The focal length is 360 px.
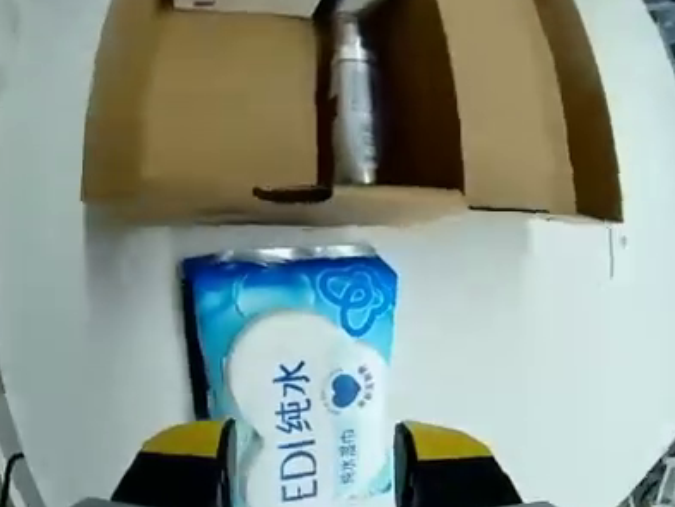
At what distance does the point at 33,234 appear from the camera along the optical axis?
163 mm

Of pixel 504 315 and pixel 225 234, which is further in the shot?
pixel 504 315

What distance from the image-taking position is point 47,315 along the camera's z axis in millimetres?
165

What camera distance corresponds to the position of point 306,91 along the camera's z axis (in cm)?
21.5

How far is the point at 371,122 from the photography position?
0.20 m

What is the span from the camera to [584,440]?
0.32 meters

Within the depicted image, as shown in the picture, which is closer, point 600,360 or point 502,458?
point 502,458

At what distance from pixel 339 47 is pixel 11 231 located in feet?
0.78

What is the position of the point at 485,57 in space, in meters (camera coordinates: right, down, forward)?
(0.083, -0.106, 0.165)

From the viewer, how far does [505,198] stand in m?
0.16

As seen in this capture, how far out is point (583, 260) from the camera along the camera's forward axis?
307mm

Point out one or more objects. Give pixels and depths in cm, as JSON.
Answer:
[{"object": "bottle", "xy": [352, 102], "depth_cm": 19.5}, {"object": "blue-and-white wet wipes pack", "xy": [301, 361], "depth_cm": 14.5}, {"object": "box", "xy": [208, 102], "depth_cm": 19.6}]

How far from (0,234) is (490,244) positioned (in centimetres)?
34.7

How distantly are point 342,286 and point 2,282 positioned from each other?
212 millimetres

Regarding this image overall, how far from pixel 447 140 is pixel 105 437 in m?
0.26

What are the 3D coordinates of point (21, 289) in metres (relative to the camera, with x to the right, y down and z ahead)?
(-0.194, 0.021, 0.159)

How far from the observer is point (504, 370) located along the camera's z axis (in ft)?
0.88

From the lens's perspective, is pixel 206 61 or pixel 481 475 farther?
pixel 206 61
